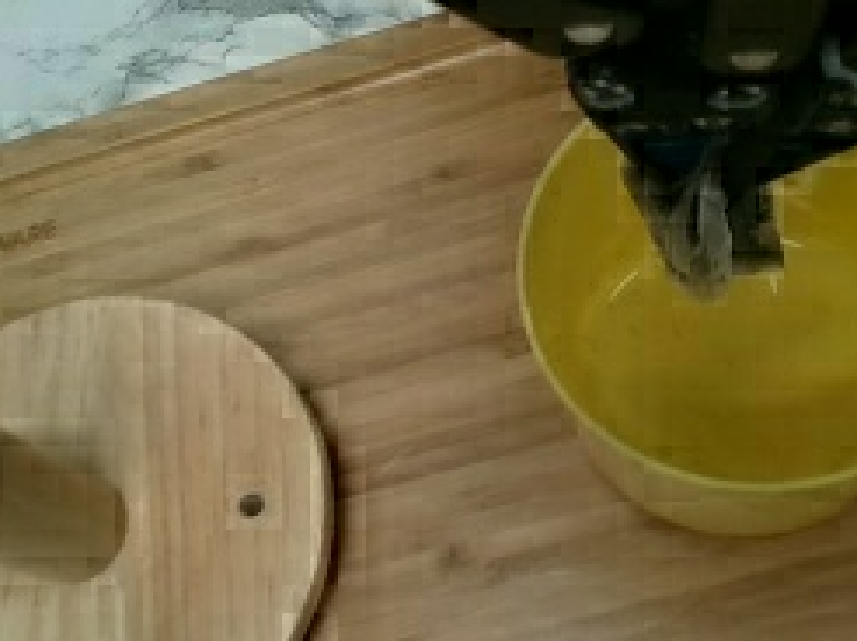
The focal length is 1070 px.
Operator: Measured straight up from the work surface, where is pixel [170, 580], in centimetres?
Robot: It's 4.1 centimetres up.
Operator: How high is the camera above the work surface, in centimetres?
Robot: It's 31.8 centimetres up.
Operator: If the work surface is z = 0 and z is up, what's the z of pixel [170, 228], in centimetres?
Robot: Its height is 1.7 centimetres.
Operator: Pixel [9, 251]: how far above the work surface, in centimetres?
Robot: It's 1.7 centimetres up.
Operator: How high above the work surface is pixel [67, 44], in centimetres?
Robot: It's 0.0 centimetres up.
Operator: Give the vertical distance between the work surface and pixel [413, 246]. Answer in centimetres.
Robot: Its height is 1.6 centimetres.
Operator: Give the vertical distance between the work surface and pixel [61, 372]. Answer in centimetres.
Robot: Its height is 4.2 centimetres.
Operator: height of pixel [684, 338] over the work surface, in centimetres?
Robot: Its height is 2.3 centimetres.
